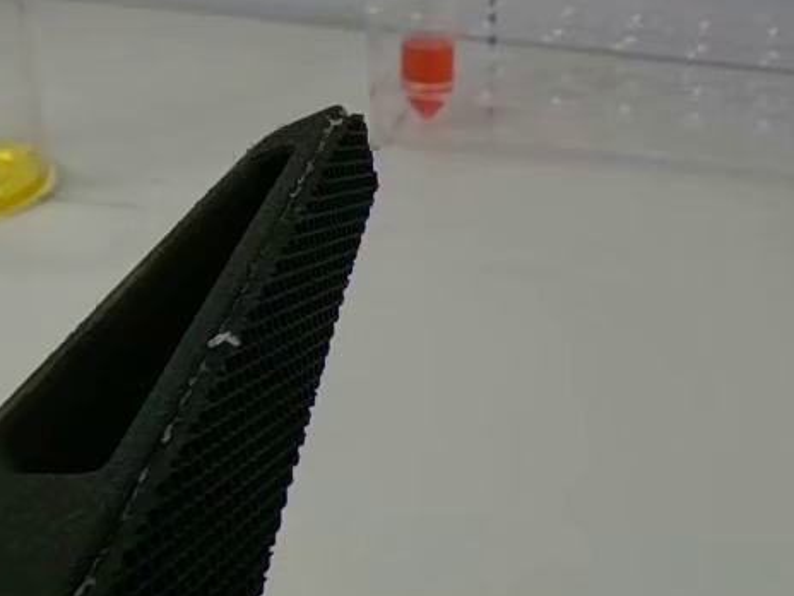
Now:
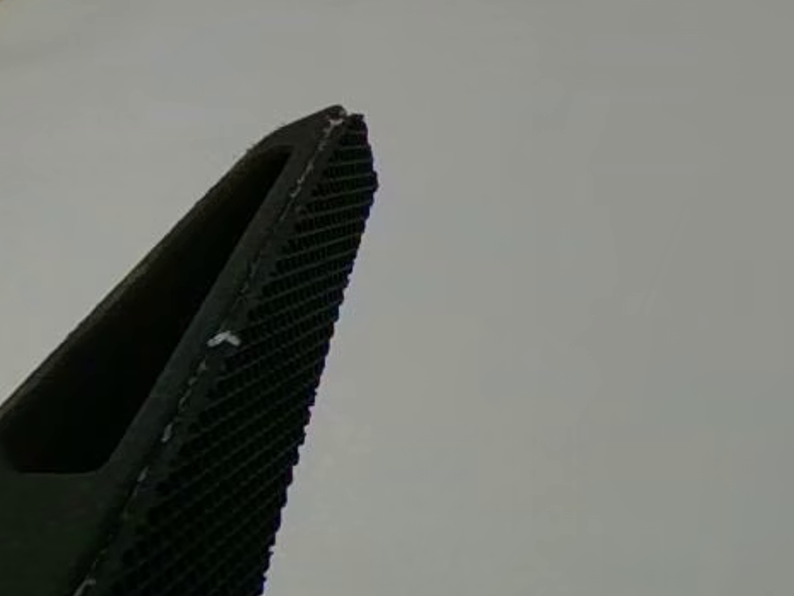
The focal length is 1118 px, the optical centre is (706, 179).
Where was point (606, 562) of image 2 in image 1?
out of view
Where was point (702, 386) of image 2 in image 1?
out of view
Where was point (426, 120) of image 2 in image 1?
[424, 375]
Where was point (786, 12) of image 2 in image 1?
[764, 317]
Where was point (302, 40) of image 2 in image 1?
hidden
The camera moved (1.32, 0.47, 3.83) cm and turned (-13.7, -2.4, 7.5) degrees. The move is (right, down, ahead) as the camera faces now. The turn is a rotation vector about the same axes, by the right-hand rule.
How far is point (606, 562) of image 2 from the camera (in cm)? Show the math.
Same point in image 1: out of view, so can't triangulate
Depth ≈ 24.4 cm
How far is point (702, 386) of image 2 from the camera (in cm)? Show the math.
Same point in image 1: out of view, so can't triangulate
Depth ≈ 28.2 cm
